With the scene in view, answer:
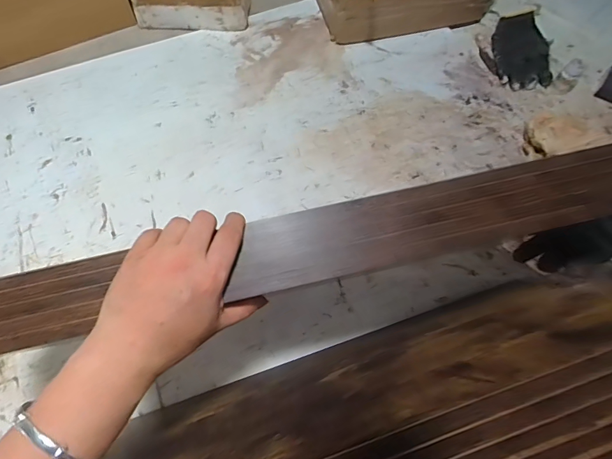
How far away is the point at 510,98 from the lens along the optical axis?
718mm

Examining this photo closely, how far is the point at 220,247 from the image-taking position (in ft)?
0.925

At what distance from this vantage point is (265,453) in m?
0.285

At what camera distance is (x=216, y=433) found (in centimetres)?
34.5

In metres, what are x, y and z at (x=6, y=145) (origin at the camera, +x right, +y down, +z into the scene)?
(-0.544, -0.154, 0.654)

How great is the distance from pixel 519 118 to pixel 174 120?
0.614m

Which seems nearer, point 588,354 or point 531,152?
point 588,354

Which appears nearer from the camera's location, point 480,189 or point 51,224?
point 480,189

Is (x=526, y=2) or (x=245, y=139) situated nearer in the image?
(x=245, y=139)

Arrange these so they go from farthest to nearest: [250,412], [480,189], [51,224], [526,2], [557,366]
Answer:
[526,2] → [51,224] → [250,412] → [480,189] → [557,366]

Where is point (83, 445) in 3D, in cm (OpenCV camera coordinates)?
(-13.0, 12.6, 21.3)

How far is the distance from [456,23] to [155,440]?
876 mm

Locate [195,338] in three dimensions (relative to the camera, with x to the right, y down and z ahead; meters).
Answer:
(-0.080, 0.078, 0.270)

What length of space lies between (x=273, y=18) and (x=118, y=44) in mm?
333

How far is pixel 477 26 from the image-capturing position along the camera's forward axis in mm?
806

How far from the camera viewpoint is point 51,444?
0.203 metres

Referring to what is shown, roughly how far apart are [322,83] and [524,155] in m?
0.368

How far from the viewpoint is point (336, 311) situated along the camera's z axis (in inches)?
22.23

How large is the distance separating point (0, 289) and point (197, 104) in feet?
1.674

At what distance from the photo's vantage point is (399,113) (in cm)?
70.9

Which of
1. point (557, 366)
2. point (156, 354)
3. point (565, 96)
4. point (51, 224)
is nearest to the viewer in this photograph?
point (156, 354)

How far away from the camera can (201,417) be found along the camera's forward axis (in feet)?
1.329

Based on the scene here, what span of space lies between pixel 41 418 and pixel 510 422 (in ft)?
0.972
